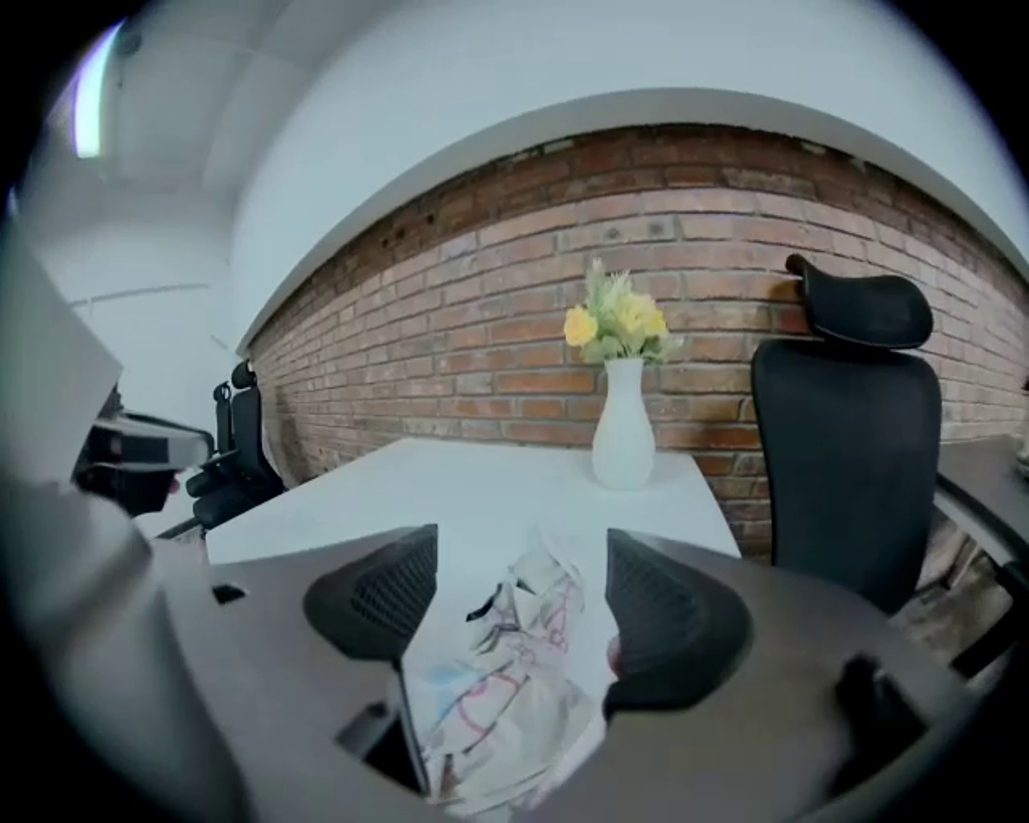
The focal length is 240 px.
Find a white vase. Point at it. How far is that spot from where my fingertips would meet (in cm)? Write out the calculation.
Where the fingertips would meet: pixel (502, 525), depth ~ 10.7 cm
White vase: pixel (623, 441), depth ~ 35.9 cm
Forward = object depth - fingertip depth = 35.9 - 10.7 = 25.2 cm
Right of the fingertips ~ 17.1 cm
Down from the fingertips ~ -0.7 cm
Total distance = sqrt(forward**2 + right**2 + down**2) = sqrt(25.2**2 + 17.1**2 + (-0.7)**2) = 30.5 cm
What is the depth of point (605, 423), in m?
0.383
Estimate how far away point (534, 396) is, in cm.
56.8
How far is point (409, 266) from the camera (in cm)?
62.1
